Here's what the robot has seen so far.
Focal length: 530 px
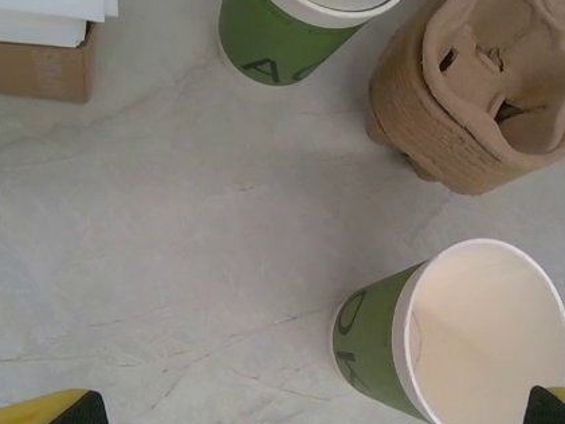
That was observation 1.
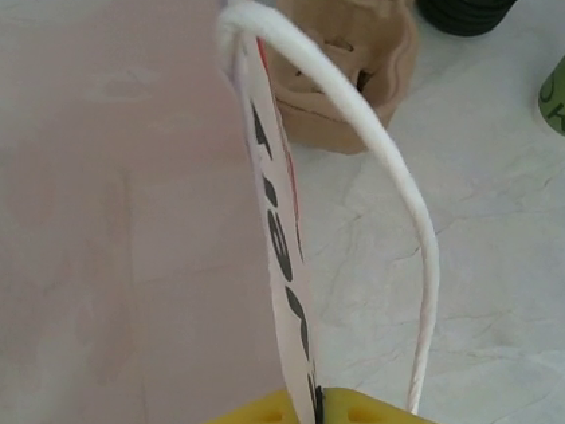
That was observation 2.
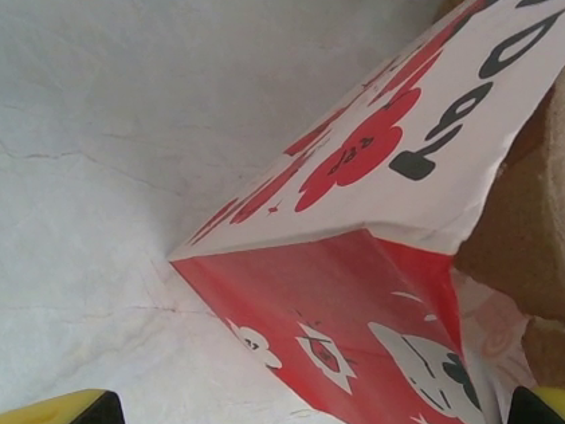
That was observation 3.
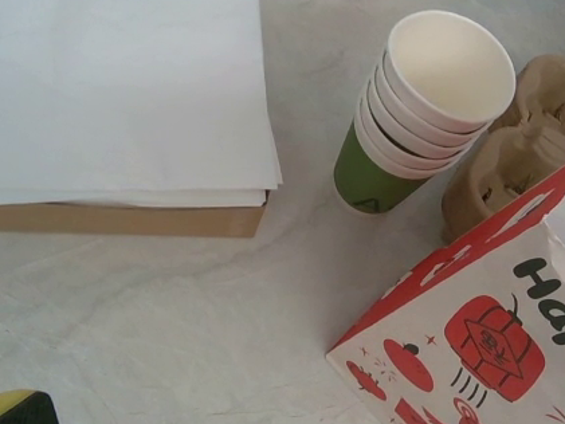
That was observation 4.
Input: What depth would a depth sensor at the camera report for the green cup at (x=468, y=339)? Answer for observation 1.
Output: Depth: 0.282 metres.
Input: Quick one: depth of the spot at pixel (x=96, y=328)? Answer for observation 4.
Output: The camera is 0.381 metres from the spot at pixel (x=96, y=328).
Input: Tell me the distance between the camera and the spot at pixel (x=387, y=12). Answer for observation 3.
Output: It's about 0.379 metres away.
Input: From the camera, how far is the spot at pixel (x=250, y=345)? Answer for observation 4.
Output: It's 0.398 metres away.
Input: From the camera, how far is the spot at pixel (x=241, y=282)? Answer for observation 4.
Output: I'd estimate 0.418 metres.
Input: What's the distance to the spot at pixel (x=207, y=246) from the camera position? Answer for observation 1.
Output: I'd say 0.299 metres.
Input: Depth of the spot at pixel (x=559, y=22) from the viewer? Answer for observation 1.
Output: Roughly 0.285 metres from the viewpoint.
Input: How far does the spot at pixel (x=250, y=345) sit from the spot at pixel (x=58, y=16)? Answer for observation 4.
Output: About 0.292 metres.
